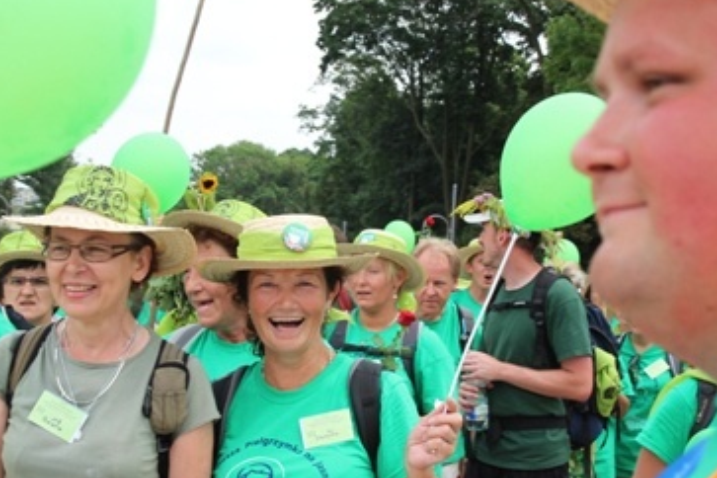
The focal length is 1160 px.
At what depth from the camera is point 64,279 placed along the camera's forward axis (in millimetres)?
3708

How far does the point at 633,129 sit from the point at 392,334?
4560 millimetres

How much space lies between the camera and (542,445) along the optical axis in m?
5.71

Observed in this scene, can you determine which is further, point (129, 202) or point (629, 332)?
point (629, 332)

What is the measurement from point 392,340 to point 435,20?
127 feet

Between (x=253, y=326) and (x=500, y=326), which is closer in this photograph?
(x=253, y=326)

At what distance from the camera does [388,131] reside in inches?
1910

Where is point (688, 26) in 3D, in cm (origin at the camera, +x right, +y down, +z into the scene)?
(33, -21, 117)

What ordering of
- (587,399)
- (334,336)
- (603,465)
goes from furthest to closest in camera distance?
(603,465) → (587,399) → (334,336)

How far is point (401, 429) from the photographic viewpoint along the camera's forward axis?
3.56 metres

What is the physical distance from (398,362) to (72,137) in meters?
3.05

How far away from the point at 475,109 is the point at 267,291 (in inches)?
1616

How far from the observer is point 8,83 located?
1.70m

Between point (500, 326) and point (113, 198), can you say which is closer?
point (113, 198)

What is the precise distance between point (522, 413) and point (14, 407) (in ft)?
9.43

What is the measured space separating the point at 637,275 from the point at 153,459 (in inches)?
98.5

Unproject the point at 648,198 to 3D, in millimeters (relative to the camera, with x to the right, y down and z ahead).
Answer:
(286, -40, 1152)

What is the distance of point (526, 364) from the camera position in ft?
18.8

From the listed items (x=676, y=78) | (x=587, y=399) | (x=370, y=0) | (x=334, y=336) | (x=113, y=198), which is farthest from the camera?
(x=370, y=0)

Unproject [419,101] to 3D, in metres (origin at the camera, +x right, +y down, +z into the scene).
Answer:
(2.42, -5.42, 45.94)

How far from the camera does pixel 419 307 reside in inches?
303

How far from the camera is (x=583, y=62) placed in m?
23.2

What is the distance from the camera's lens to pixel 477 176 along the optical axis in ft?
148
